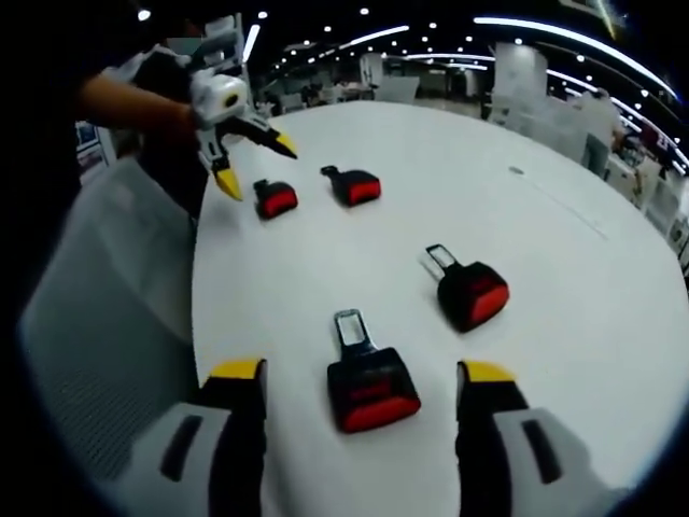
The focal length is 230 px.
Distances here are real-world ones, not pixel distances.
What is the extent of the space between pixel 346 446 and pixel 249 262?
0.209 m

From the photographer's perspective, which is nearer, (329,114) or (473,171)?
(473,171)

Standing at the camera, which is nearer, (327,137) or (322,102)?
(327,137)

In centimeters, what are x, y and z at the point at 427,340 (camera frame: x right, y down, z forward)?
(5.8, 5.8, 16.0)

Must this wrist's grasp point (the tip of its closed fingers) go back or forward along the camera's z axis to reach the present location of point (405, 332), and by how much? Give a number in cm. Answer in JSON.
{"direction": "forward", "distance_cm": 4.2}

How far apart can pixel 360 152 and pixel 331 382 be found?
1.549ft

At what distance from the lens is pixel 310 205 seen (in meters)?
0.313

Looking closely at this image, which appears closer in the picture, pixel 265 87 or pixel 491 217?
pixel 491 217

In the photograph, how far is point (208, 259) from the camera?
25.4 centimetres

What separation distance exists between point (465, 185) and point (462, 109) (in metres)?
5.252

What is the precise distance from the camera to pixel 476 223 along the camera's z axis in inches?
10.03

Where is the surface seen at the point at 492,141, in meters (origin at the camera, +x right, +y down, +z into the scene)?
(0.453, -0.397, 0.554)

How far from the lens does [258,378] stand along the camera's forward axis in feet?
0.280

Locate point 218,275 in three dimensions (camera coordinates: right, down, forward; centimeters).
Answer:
(-15.5, 1.3, 23.1)

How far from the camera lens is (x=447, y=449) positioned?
0.100 metres

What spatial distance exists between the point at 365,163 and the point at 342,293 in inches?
12.26

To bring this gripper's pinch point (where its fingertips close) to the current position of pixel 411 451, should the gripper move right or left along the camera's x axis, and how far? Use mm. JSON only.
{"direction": "right", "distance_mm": 33}

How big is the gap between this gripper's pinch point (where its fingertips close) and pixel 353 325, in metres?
0.051

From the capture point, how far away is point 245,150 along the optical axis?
649 millimetres

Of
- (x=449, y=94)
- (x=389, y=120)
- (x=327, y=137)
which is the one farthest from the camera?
(x=449, y=94)

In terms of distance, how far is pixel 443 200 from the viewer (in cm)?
29.6

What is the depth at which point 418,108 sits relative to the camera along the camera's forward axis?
1030 mm

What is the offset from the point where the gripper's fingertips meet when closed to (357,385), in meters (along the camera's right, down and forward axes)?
(-0.001, 0.006, -0.009)

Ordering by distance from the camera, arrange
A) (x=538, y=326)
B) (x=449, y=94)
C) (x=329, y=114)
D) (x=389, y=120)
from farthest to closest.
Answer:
(x=449, y=94) > (x=329, y=114) > (x=389, y=120) > (x=538, y=326)

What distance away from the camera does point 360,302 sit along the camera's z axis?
0.191 meters

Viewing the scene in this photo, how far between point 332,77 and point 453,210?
6.160 m

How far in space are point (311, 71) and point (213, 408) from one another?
21.062ft
